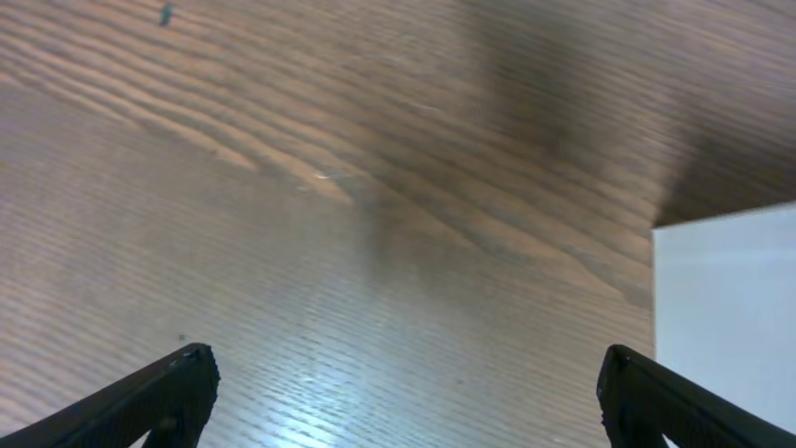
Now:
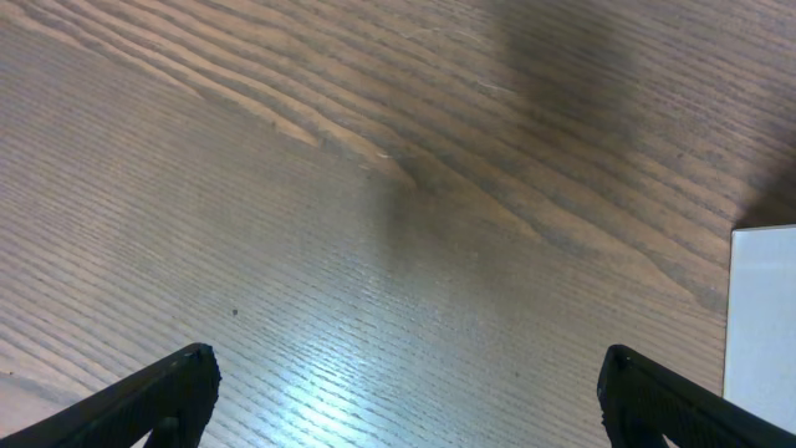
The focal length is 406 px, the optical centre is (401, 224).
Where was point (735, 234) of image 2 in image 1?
[654, 232]
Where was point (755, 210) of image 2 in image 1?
[670, 209]
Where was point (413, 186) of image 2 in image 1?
[351, 204]
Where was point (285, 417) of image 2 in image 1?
[235, 440]
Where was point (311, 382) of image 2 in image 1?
[259, 403]
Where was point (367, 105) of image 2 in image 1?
[304, 129]
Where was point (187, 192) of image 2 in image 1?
[130, 222]
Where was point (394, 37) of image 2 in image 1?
[328, 65]
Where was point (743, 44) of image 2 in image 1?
[648, 58]
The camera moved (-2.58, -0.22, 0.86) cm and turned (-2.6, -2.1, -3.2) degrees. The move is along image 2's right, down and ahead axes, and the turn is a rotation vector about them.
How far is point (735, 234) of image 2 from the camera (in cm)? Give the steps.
In image 1: (654, 232)
Lens distortion: small
Corrected for the turn = (654, 232) rotated by (2.6, 2.1, 3.2) degrees = (675, 228)
Disparity in x = 675 − 735 = -60 px
Pixels from centre = 675 − 401 = 274 px
Depth = (focal length × move right − pixels from centre × move ahead) ÷ disparity = (406 × (-2.58) − 274 × 0.86) ÷ (-60) = (-1047.48 − 235.64) ÷ (-60) = -1283.12 ÷ (-60) = 21.4 cm
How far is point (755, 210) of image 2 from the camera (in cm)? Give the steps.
In image 1: (670, 209)
Lens distortion: small
Corrected for the turn = (670, 209) rotated by (2.6, 2.1, 3.2) degrees = (693, 206)
Disparity in x = 693 − 755 = -62 px
Pixels from centre = 693 − 401 = 292 px
Depth = (focal length × move right − pixels from centre × move ahead) ÷ disparity = (406 × (-2.58) − 292 × 0.86) ÷ (-62) = (-1047.48 − 251.12) ÷ (-62) = -1298.6 ÷ (-62) = 20.9 cm
